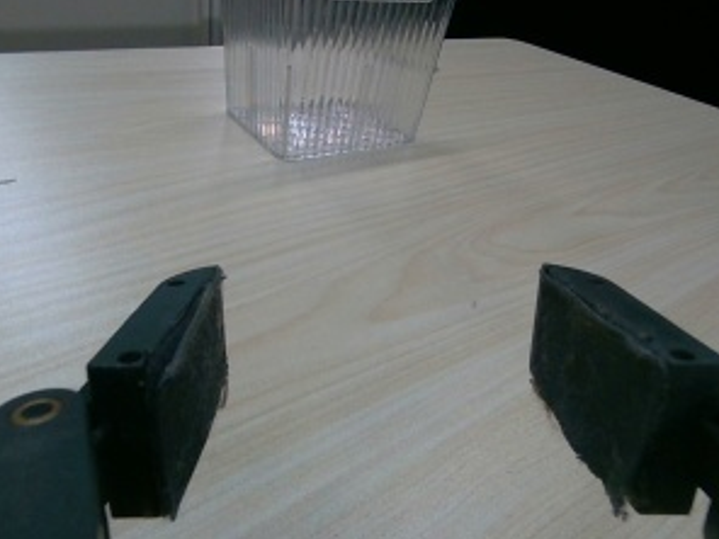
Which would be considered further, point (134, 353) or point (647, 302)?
point (647, 302)

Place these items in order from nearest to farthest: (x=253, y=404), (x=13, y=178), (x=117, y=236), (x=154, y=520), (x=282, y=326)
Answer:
(x=154, y=520)
(x=253, y=404)
(x=282, y=326)
(x=117, y=236)
(x=13, y=178)

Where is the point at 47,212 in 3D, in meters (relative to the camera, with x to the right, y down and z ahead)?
(-0.130, -0.024, 0.214)

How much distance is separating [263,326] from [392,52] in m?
0.179

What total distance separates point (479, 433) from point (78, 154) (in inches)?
9.12

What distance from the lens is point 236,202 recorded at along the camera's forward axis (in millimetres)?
246

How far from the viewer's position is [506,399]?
0.173 m

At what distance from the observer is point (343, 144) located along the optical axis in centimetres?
30.4

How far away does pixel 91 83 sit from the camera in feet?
1.126

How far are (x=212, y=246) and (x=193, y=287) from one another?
13.4cm

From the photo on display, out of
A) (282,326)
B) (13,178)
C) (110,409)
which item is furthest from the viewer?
(13,178)

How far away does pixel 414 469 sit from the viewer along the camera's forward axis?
14.6cm

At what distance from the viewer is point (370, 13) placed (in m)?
0.263

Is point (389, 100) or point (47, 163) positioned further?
point (389, 100)

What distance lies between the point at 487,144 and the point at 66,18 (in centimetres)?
141.7

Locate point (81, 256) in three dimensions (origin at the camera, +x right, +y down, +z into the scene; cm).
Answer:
(-10.5, -0.5, 19.5)

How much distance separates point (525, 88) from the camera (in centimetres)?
49.7

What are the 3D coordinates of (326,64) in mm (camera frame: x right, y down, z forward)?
(-17, -104, 266)

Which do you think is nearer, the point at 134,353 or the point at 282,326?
the point at 134,353

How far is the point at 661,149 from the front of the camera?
1.342 ft

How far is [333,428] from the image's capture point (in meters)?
0.152

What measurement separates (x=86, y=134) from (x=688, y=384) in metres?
0.298

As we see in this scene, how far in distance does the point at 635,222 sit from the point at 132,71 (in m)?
0.349
